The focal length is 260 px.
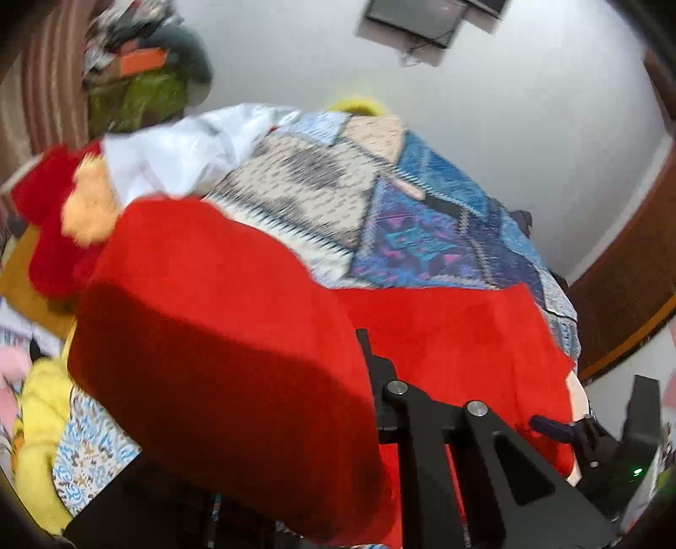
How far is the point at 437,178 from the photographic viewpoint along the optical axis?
0.534 m

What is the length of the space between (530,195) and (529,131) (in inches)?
16.92

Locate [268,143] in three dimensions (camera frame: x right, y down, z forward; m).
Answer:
(-0.126, -0.231, 0.414)

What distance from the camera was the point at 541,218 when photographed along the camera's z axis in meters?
1.345

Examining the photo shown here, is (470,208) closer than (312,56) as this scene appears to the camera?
Yes

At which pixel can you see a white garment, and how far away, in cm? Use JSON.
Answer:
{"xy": [182, 156], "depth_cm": 34.1}

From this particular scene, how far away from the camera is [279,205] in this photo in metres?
0.355

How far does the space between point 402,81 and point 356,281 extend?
3.883 ft

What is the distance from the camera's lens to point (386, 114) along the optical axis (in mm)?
1118

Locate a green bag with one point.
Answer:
(135, 97)

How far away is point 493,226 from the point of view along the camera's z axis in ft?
1.744

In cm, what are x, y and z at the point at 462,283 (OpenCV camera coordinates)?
(16.7, 1.5, 32.5)

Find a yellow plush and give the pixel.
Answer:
[38,418]

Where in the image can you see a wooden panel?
(625, 296)

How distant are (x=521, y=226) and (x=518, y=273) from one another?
1172mm

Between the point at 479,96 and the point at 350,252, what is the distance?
1.244 m

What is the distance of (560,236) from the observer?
1399 mm

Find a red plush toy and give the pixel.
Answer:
(51, 237)

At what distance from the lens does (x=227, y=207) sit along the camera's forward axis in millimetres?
320

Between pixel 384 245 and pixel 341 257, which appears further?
pixel 384 245

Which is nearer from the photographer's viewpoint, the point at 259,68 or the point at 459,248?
the point at 459,248

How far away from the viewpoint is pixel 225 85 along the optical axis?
3.397 ft

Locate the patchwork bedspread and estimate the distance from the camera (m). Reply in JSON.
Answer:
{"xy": [423, 237], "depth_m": 0.426}
